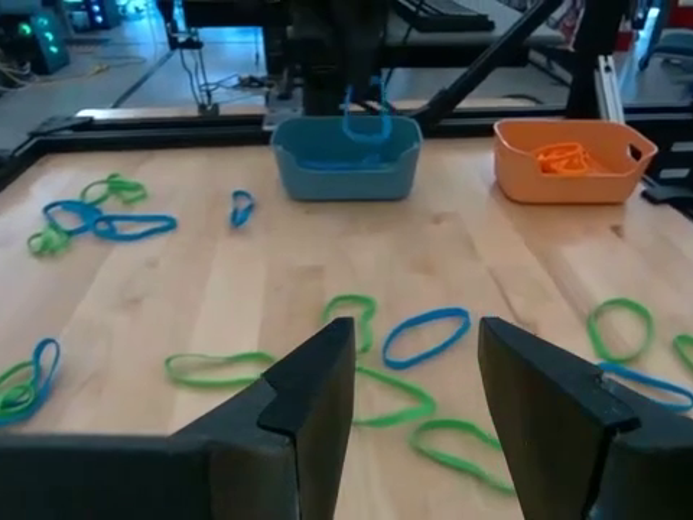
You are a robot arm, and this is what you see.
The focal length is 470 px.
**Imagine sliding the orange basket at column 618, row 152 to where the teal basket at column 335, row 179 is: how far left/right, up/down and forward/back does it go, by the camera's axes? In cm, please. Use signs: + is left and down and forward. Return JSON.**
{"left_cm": 31.3, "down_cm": 4.1, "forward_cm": -5.1}

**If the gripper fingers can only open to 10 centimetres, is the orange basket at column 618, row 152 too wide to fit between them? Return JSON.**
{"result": true}

